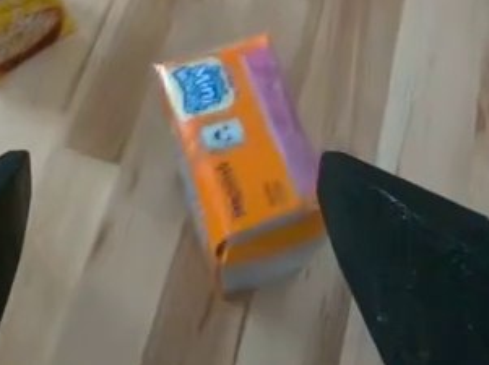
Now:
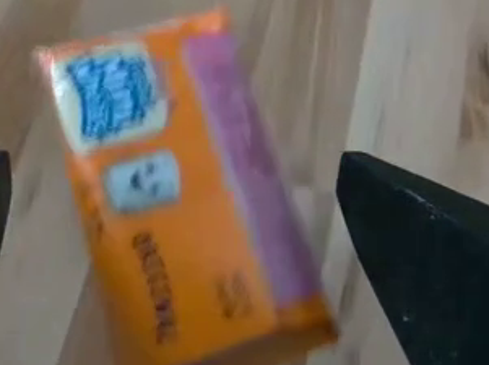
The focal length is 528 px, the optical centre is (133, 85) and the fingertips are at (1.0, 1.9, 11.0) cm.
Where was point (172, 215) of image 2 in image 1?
[239, 151]
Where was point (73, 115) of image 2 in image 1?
[178, 101]
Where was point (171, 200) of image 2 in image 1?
[238, 144]
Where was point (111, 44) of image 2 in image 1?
[197, 59]
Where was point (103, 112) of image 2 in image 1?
[196, 98]
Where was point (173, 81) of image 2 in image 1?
[237, 79]
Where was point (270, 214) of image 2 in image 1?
[297, 152]
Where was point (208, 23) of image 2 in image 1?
[259, 40]
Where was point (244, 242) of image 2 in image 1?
[280, 165]
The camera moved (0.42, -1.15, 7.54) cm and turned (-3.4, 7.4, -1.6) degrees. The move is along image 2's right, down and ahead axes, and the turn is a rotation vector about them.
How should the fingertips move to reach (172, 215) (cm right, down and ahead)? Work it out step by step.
Match in image 1: (239, 151)
Lens distortion: small
Without the rotation = (239, 151) rotated by (3.4, -7.4, 1.6) degrees = (168, 120)
Parallax in y = 120 − 215 = -95 px
Pixels from centre = 120 − 85 = 35 px
Depth = (focal length × move down − pixels from centre × move ahead) ÷ parallax = (528 × (-1.15) − 35 × 7.54) ÷ (-95) = (-607.2 − 263.9) ÷ (-95) = -871.1 ÷ (-95) = 9.2 cm
Right of the camera = (x − centre x) × depth ÷ focal length = (172 − 133) × 9.2 ÷ 528 = 0.7 cm
Down from the camera = (y − centre y) × depth ÷ focal length = (215 − 85) × 9.2 ÷ 528 = 2.3 cm
Offset = (right, down, depth) − fingertips = (0.7, 2.3, 9.2) − (1.0, 1.9, 11.0) = (-0.3, 0.4, -1.8) cm
Is that point where the fingertips would close? yes
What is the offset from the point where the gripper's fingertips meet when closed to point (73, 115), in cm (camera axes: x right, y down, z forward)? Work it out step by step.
Match in image 1: (178, 101)
Lens distortion: small
Without the rotation = (178, 101) rotated by (3.4, -7.4, 1.6) degrees = (110, 70)
Parallax in y = 70 − 115 = -45 px
Pixels from centre = 70 − 85 = -15 px
Depth = (focal length × move down − pixels from centre × move ahead) ÷ parallax = (528 × (-1.15) − (-15) × 7.54) ÷ (-45) = (-607.2 − (-113.1)) ÷ (-45) = -494.1 ÷ (-45) = 11.0 cm
Right of the camera = (x − centre x) × depth ÷ focal length = (73 − 133) × 11.0 ÷ 528 = -1.2 cm
Down from the camera = (y − centre y) × depth ÷ focal length = (115 − 85) × 11.0 ÷ 528 = 0.6 cm
Offset = (right, down, depth) − fingertips = (-1.2, 0.6, 11.0) − (1.0, 1.9, 11.0) = (-2.2, -1.3, 0.0) cm
Is that point where the fingertips would close? maybe
